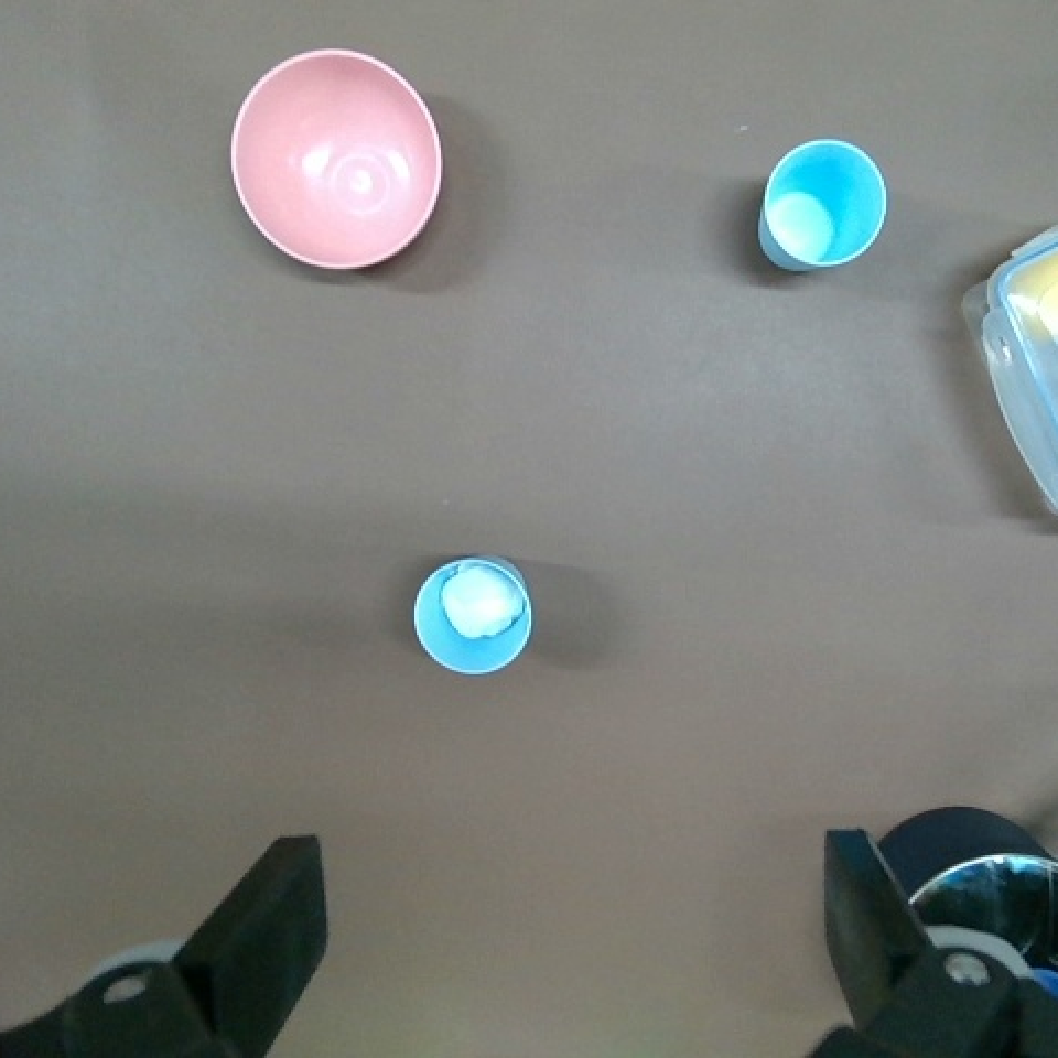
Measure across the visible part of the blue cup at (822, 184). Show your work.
True size ≈ 8.5 cm
Edges: (822, 139), (822, 267)
Size in the image = 267 − 139 = 128 px
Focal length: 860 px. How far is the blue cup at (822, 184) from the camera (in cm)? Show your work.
Depth = focal length × true size ÷ size in the image = 860 × 8.5 ÷ 128 = 57.1 cm
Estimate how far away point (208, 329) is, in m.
0.613
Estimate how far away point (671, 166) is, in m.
0.603
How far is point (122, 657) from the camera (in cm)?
64.7
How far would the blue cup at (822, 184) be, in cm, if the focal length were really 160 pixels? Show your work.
Depth = focal length × true size ÷ size in the image = 160 × 8.5 ÷ 128 = 10.6 cm
